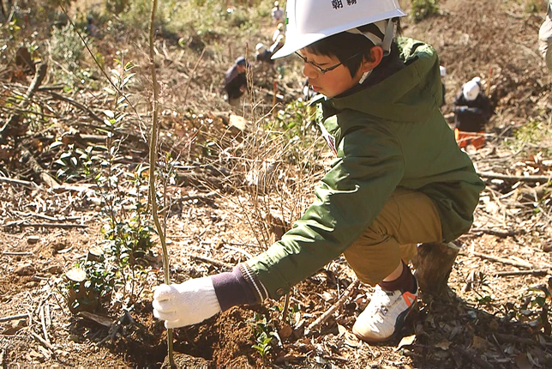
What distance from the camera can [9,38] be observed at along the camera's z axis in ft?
21.1

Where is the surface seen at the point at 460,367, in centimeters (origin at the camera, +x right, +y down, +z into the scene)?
(77, 76, 235)

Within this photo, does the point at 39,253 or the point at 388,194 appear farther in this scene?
the point at 39,253

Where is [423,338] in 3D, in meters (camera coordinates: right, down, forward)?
(0.66, 0.69, 2.52)

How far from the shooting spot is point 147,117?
383cm

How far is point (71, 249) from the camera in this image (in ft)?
9.67

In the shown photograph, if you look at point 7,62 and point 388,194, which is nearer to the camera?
point 388,194

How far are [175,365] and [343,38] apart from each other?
1398 mm

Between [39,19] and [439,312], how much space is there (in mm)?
10141

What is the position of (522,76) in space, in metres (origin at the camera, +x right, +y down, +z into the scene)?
(3.65, -1.59, 8.37)

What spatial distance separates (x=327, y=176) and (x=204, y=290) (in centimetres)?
60

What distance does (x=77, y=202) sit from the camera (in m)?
3.44

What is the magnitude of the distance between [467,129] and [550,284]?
16.9 feet

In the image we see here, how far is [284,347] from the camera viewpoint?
93.2 inches

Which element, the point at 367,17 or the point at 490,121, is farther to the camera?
the point at 490,121

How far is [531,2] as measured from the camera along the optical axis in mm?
10453

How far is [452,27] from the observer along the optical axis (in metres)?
10.8

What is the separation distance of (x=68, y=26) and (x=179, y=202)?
6.25 m

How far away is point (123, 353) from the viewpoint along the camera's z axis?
7.55 ft

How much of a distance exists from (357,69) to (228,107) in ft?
11.8

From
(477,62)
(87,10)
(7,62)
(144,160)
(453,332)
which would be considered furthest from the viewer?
(87,10)

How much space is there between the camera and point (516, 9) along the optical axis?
1086 centimetres

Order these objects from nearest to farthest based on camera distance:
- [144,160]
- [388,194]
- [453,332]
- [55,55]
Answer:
[388,194] < [453,332] < [144,160] < [55,55]
